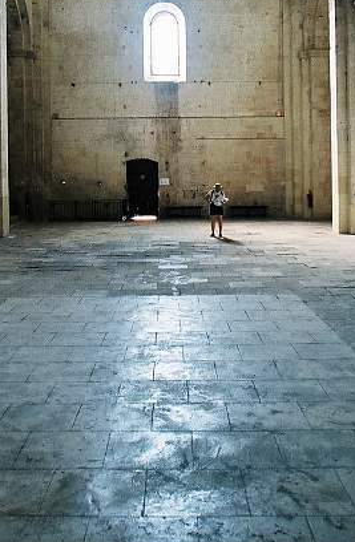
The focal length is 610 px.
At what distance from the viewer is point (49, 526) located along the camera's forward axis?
285 centimetres

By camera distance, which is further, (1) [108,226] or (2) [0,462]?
(1) [108,226]

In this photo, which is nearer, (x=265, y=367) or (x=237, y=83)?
(x=265, y=367)

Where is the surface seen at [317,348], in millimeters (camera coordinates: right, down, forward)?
(1198, 643, 5494)

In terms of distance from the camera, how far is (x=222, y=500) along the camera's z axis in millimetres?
3066

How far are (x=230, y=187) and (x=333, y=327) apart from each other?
16.4m

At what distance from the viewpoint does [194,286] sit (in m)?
8.52

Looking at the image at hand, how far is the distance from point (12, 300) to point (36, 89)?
51.2ft

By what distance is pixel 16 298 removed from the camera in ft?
25.4

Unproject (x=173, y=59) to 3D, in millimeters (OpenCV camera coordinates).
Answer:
(-134, -7853, 21788)

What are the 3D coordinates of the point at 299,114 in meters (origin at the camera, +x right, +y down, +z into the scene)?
(4.43, -5.66, 21.68)

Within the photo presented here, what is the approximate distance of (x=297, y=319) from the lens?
6.56 m

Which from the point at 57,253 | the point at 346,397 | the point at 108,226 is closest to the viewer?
the point at 346,397

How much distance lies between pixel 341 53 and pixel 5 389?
1391 centimetres

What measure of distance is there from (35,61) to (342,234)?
1250 cm

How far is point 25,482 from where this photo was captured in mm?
3219

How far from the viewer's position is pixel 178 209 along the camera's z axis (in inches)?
875

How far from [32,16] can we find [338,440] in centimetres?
2090

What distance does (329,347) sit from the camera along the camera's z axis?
553cm

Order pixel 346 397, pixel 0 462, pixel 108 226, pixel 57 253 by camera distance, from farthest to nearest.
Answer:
pixel 108 226, pixel 57 253, pixel 346 397, pixel 0 462

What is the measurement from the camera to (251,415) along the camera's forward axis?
4060 millimetres

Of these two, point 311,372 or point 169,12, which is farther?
point 169,12

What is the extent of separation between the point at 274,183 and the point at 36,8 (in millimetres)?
10814
